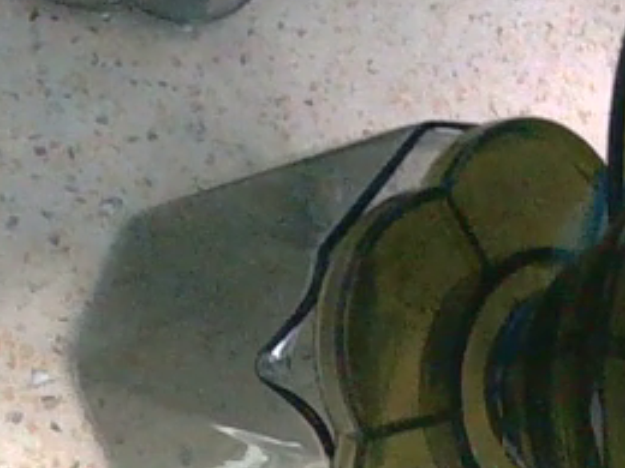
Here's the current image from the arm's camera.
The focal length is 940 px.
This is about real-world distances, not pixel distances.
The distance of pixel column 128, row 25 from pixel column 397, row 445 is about 13.9 centimeters.
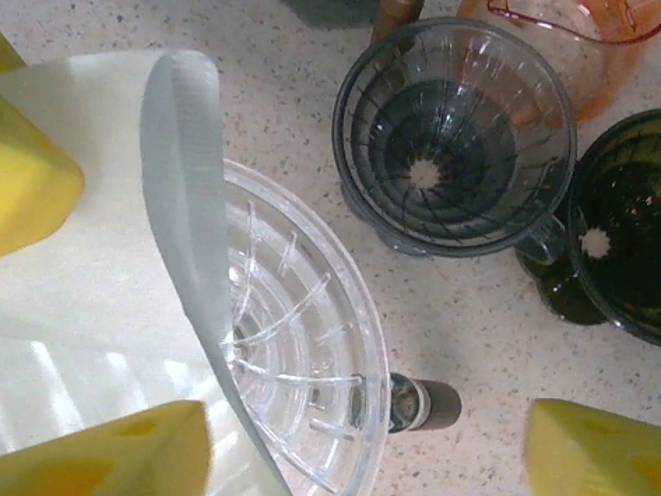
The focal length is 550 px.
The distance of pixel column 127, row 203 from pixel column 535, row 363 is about 25.8 centimeters.
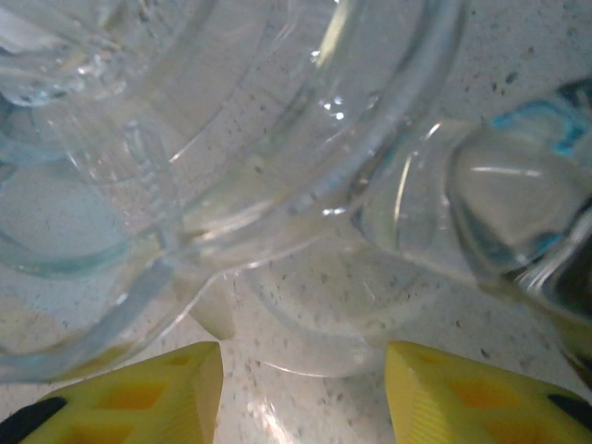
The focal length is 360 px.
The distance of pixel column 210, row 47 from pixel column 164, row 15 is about 5.5 centimeters.
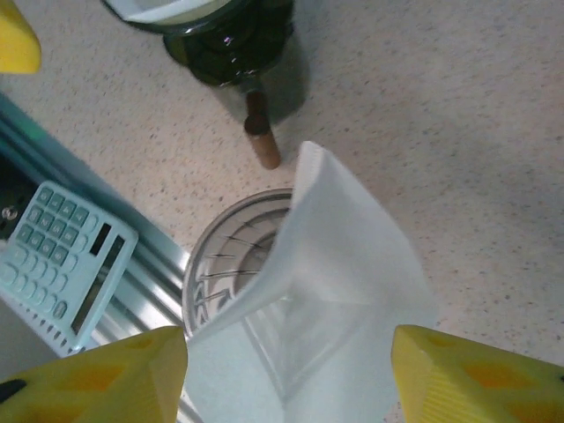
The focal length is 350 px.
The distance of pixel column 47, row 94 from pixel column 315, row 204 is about 38.4 centimeters.
